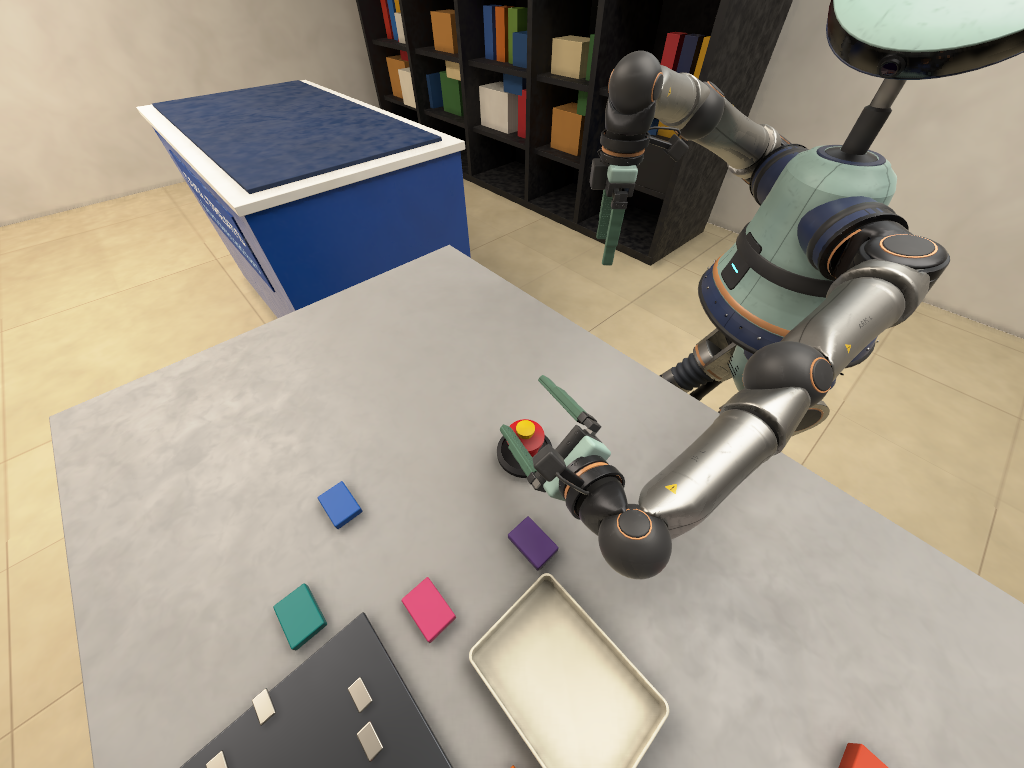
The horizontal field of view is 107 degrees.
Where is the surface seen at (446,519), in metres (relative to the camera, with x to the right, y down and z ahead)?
(-0.094, 0.195, 0.548)

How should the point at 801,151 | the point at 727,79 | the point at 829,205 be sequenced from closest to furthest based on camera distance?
the point at 829,205, the point at 801,151, the point at 727,79

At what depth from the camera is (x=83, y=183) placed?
131.87 inches

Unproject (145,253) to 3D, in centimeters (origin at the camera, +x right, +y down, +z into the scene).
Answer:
(-277.1, -98.7, 287.4)

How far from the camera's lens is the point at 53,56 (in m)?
2.903

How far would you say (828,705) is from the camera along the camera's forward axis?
410 mm

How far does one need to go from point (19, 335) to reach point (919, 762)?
3.889 metres

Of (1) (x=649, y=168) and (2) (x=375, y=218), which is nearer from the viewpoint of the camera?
(2) (x=375, y=218)

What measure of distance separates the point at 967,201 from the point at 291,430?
336.5 centimetres

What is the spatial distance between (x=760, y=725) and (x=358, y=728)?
420 millimetres

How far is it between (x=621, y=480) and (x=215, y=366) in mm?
798

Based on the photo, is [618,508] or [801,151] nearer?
[618,508]

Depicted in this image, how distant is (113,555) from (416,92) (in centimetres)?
436.4

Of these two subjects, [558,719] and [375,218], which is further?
[375,218]

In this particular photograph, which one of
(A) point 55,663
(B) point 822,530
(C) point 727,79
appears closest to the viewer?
(B) point 822,530

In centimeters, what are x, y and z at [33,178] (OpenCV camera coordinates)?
(-397.0, -170.5, 315.3)

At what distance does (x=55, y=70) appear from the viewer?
9.653 feet

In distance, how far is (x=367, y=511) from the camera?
0.557m

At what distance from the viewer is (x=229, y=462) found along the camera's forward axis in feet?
2.008

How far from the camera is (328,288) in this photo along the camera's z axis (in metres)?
1.509

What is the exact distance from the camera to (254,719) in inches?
15.61

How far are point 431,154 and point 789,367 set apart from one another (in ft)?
4.919

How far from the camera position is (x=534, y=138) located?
9.691 feet
